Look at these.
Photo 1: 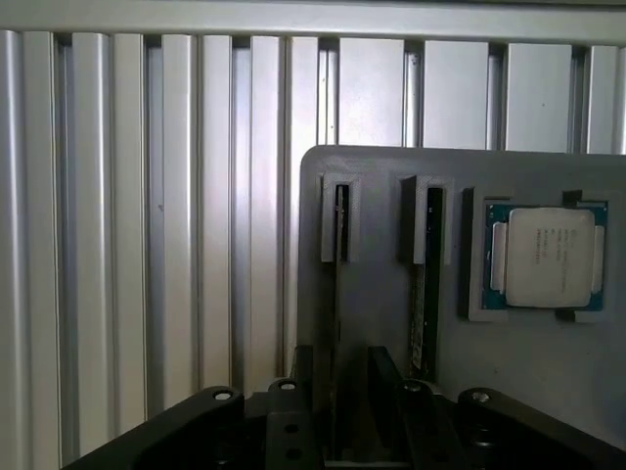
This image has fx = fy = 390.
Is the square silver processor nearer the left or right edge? Right.
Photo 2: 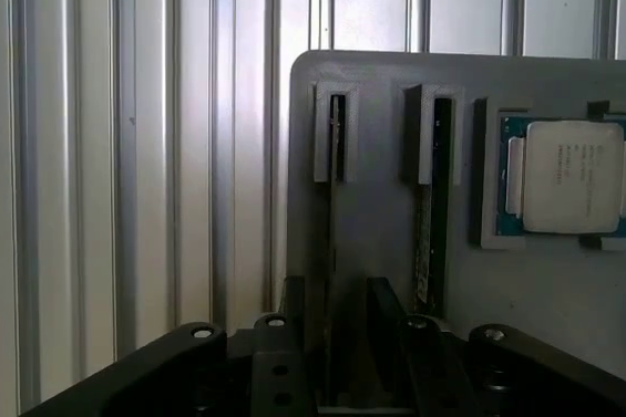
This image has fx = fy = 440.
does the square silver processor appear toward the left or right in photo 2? Right.
